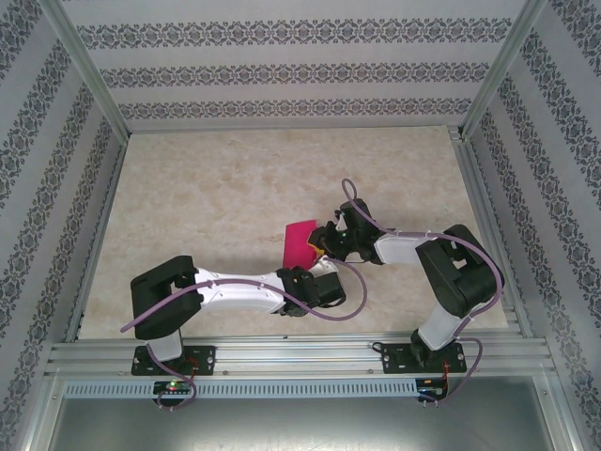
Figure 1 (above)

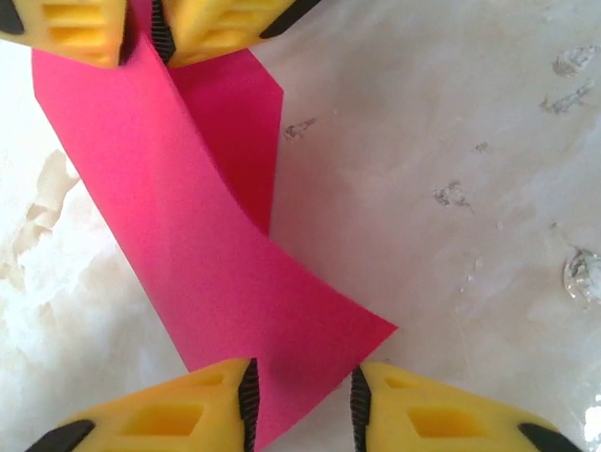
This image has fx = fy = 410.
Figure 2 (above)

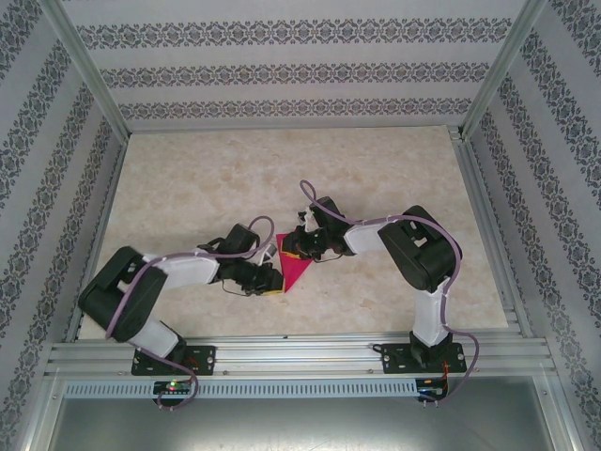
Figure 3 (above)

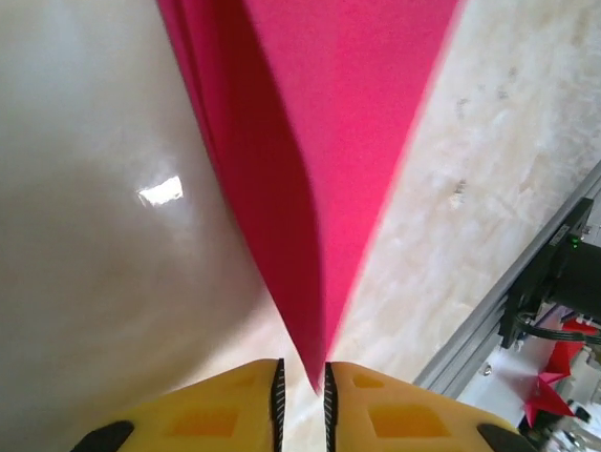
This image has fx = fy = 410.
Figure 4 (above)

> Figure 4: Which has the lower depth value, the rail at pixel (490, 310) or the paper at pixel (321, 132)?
Closer: the paper
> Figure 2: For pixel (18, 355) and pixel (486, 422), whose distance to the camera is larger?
The farther one is pixel (18, 355).
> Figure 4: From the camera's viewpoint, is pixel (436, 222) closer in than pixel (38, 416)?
no
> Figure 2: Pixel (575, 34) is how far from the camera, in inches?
Looks like 4.3 inches.
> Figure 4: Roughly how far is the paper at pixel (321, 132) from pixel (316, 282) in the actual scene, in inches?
Looks like 1.3 inches.
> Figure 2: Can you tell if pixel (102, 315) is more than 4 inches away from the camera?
yes
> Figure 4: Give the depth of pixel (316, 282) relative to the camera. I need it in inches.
About 3.6 inches.
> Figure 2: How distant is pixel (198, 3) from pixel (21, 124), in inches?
About 6.4 inches apart.
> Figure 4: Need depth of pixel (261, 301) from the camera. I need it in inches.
I'd estimate 4.1 inches.
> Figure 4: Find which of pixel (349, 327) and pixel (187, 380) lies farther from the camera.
Pixel (349, 327), by depth.
